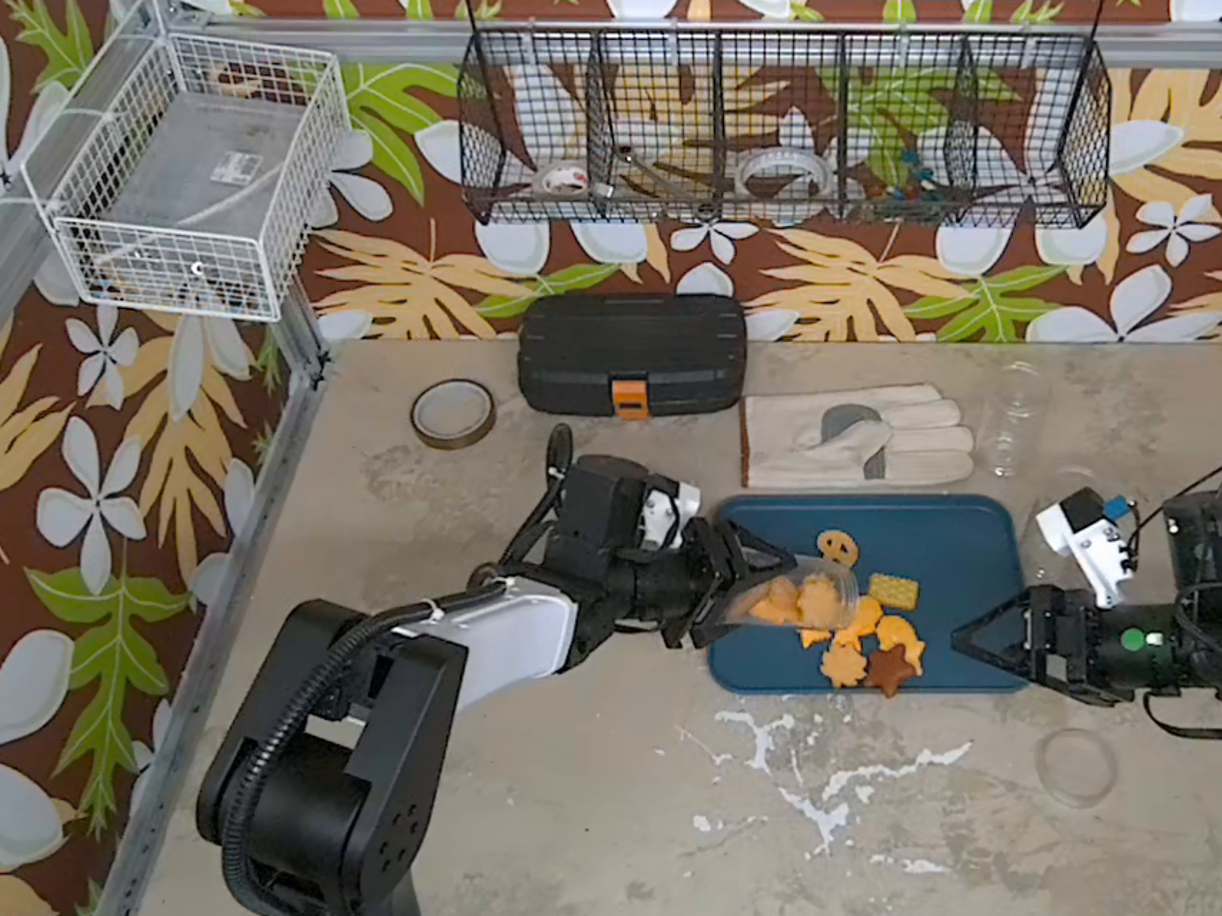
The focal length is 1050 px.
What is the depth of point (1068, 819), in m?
0.89
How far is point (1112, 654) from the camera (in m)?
0.70
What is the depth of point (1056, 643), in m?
0.70
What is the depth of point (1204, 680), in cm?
67.7
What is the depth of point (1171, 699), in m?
0.70
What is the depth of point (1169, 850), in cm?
87.7
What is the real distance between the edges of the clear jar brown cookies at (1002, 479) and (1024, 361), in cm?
14.1
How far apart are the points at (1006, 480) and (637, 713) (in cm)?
46.4
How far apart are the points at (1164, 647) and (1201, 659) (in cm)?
5.0
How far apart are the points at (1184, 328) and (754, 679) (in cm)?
69.4
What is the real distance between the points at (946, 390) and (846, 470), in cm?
17.5
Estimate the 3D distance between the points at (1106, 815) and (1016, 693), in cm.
12.6
